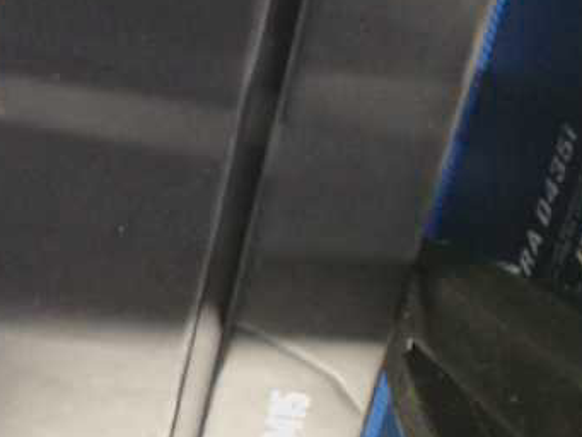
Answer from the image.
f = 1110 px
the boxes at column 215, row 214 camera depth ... 0.13 meters.
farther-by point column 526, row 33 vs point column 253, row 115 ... 0.07 meters.
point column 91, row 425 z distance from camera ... 0.14 meters.
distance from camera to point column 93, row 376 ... 0.14 meters.
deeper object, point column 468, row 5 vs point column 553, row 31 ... Point column 553, row 31.
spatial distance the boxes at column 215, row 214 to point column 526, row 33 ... 0.09 meters.
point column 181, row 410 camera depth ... 0.14 meters.
